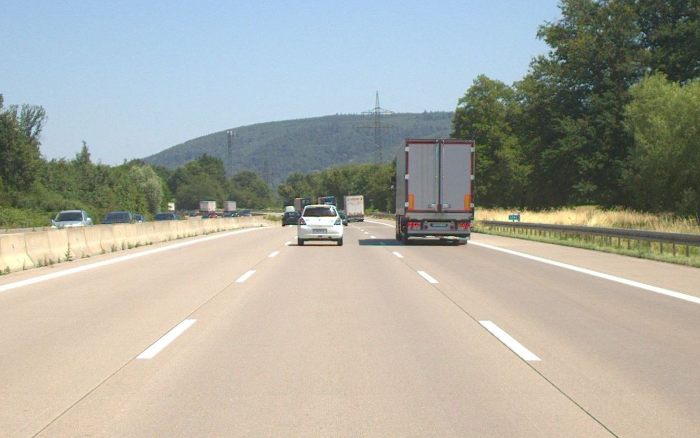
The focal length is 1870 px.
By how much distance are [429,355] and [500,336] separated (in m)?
2.71

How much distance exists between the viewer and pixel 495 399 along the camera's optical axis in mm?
14340

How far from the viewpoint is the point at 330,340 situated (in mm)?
20452

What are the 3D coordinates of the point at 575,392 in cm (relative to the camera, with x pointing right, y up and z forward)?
(179, -138, 1493)

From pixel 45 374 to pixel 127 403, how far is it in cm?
240

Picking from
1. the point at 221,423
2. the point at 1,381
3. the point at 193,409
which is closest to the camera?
the point at 221,423

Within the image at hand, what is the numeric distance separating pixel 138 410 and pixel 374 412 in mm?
1719

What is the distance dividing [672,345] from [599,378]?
3926 mm

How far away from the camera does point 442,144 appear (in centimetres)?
6887

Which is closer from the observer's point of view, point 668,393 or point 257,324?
point 668,393

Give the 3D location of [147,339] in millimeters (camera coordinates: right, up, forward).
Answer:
(-2224, -1319, 20611)

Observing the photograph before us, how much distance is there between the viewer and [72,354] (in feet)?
60.5

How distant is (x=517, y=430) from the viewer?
12539 millimetres

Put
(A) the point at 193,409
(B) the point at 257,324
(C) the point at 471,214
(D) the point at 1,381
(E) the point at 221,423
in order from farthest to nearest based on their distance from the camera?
(C) the point at 471,214, (B) the point at 257,324, (D) the point at 1,381, (A) the point at 193,409, (E) the point at 221,423

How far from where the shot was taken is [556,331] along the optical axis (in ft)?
72.0

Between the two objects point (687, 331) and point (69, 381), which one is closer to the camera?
point (69, 381)

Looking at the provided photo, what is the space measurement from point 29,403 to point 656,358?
685 cm

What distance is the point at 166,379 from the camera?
51.9 ft

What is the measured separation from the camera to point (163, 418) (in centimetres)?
1308

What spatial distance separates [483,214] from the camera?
2711 inches

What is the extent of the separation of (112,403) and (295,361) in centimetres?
405

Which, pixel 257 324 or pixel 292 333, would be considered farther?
pixel 257 324

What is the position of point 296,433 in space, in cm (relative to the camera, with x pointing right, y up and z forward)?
(-35, -140, 1235)
